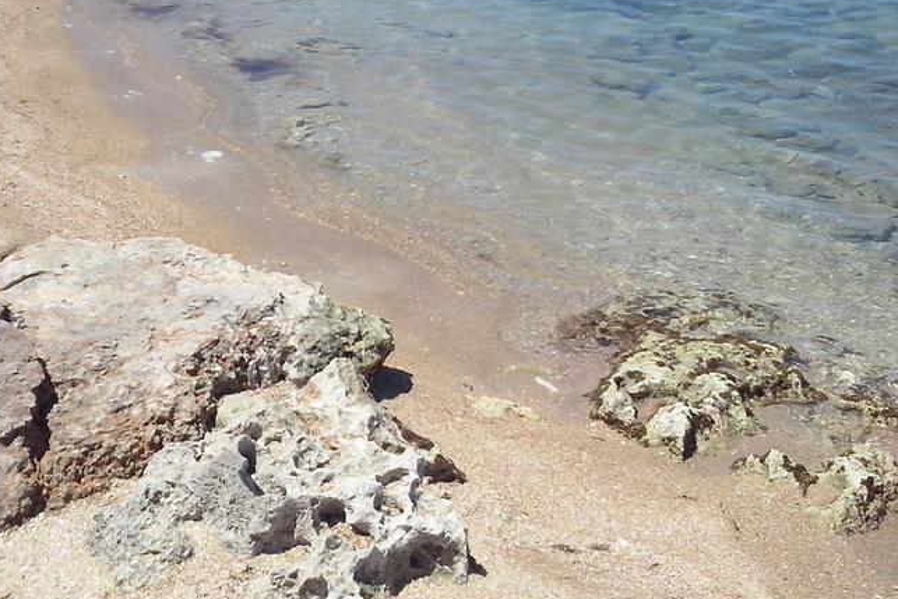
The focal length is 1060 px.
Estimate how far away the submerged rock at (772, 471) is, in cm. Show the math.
Edges: (743, 456), (815, 482)
True size ~ 30.6 cm
Size in pixels = sqrt((815 - 743)**2 + (482 - 456)**2) = 77 px
Depth = focal length * true size / size in pixels = 1060 * 30.6 / 77 = 421.2 cm
